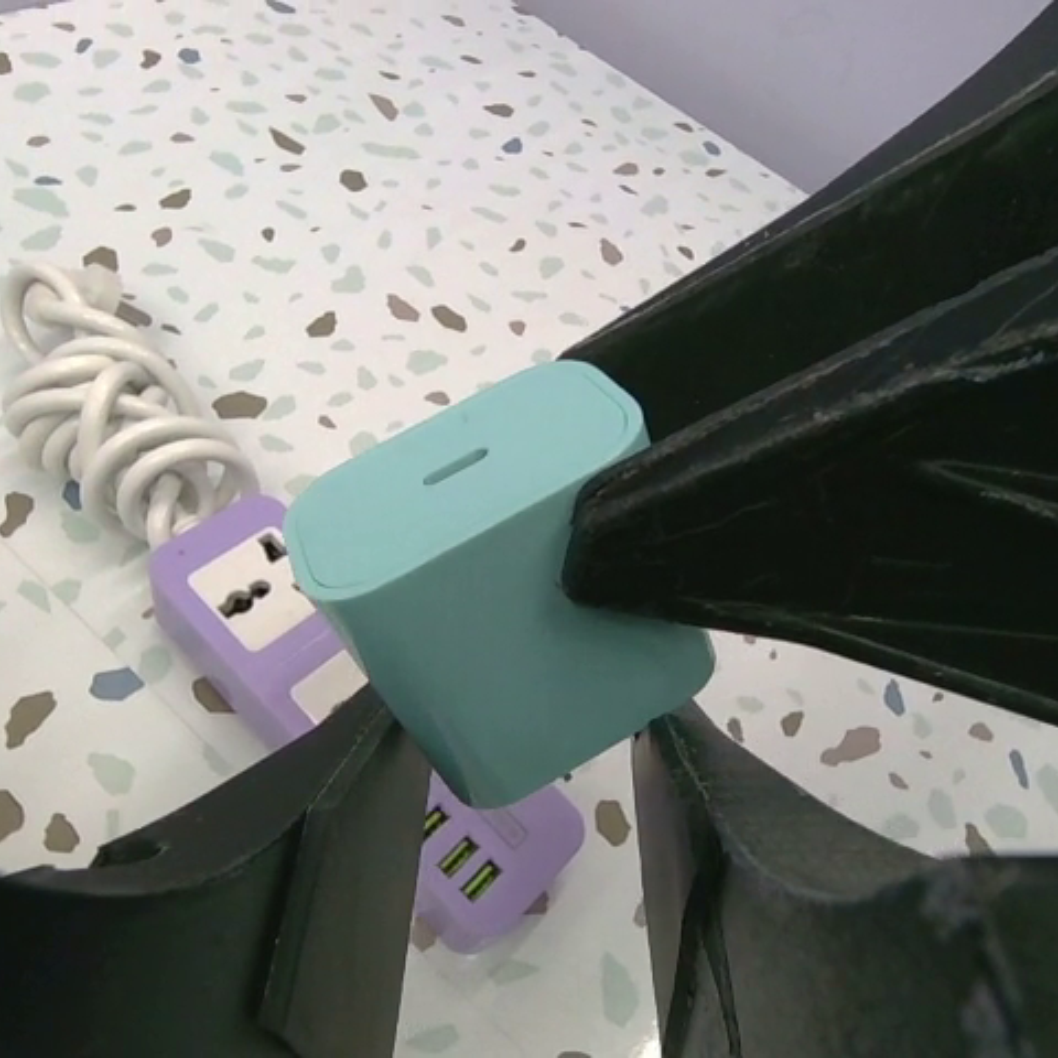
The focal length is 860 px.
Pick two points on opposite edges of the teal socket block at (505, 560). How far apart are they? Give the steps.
Actual size: about 4.7 cm
Opposite edges: (426, 421), (610, 743)
Size in pixels = sqrt((610 - 426)^2 + (743 - 421)^2) = 371 px
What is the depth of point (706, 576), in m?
0.091
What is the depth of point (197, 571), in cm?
26.7
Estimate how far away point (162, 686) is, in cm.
28.3
